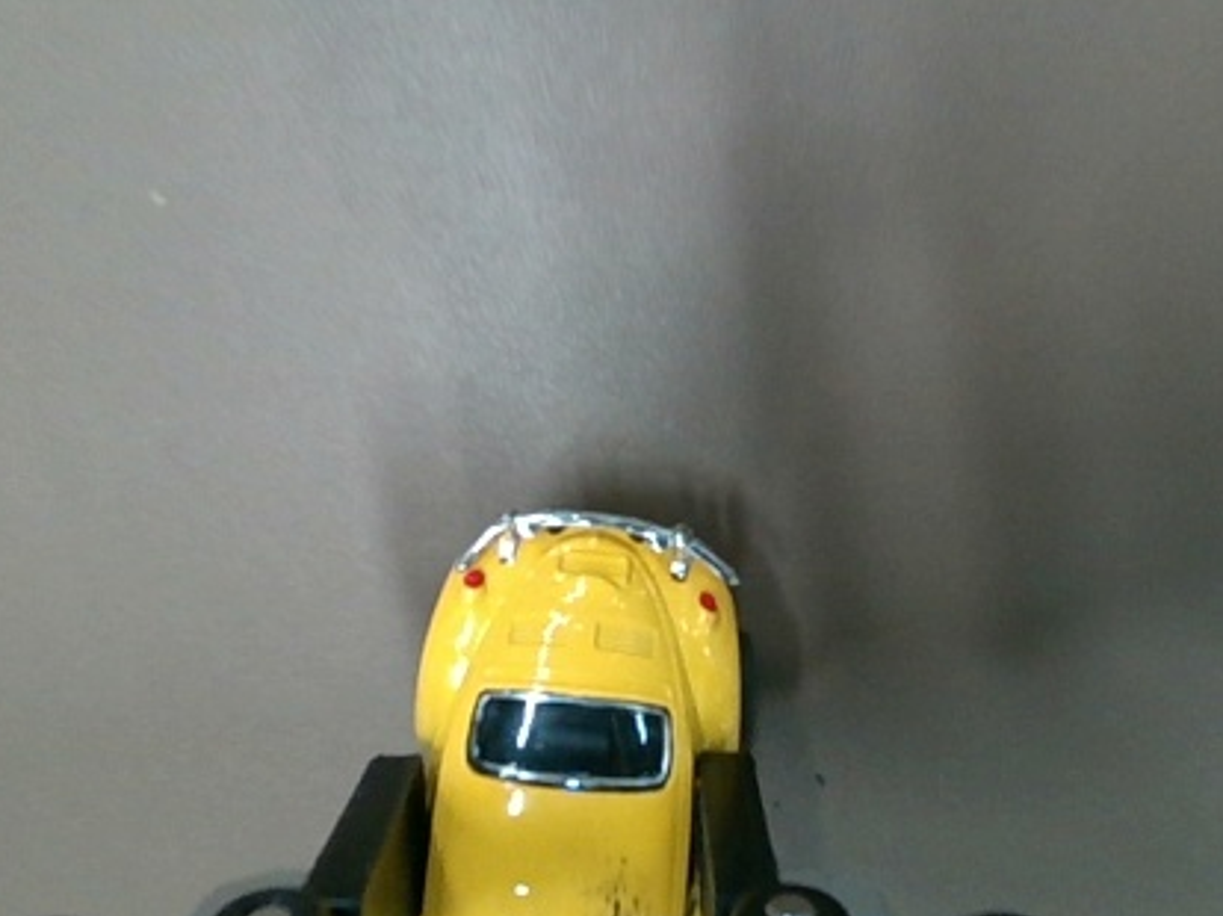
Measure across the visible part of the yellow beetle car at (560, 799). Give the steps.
Actual size ~ 3.3 cm
Edge pixels: (431, 792), (691, 808)
Size in the image = sqrt((691 - 431)**2 + (808 - 792)**2) = 260 px
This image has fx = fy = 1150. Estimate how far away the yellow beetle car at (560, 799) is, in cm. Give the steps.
Distance from the camera = focal length * actual size / size in the image = 1150 * 3.3 / 260 = 14.6 cm
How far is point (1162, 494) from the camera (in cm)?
17.4
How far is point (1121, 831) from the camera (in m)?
0.183
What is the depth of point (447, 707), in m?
0.152
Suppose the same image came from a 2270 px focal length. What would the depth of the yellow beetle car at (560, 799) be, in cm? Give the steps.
Distance from the camera = focal length * actual size / size in the image = 2270 * 3.3 / 260 = 28.8 cm
